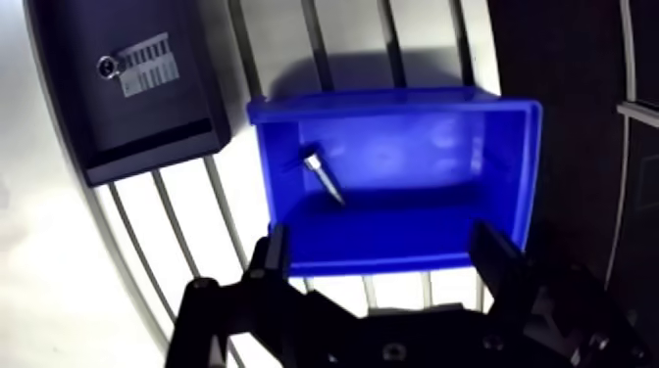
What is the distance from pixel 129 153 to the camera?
0.26 meters

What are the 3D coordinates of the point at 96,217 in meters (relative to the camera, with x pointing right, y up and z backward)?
(-0.201, -0.027, -0.303)

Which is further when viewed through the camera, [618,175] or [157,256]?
[618,175]

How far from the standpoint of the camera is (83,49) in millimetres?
243

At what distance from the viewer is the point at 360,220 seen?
0.875ft

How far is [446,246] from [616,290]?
1.90 metres

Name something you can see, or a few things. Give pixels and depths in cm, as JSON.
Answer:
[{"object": "white label", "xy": [147, 67], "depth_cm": 24.7}, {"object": "blue bin", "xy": [423, 161], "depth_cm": 26.9}, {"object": "black tray", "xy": [147, 127], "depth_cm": 26.6}]

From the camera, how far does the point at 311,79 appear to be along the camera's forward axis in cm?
25.2

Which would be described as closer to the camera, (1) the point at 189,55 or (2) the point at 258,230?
(1) the point at 189,55

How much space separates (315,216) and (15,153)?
29.4 centimetres

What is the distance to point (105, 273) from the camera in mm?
322

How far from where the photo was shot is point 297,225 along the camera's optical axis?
0.27 m

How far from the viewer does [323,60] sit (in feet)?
0.83

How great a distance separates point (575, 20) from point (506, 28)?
29.5 centimetres

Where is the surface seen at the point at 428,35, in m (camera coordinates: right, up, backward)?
(0.077, 0.104, -0.234)

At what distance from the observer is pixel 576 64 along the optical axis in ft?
3.39

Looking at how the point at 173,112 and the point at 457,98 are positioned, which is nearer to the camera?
the point at 457,98

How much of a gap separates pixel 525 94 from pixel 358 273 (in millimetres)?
1157
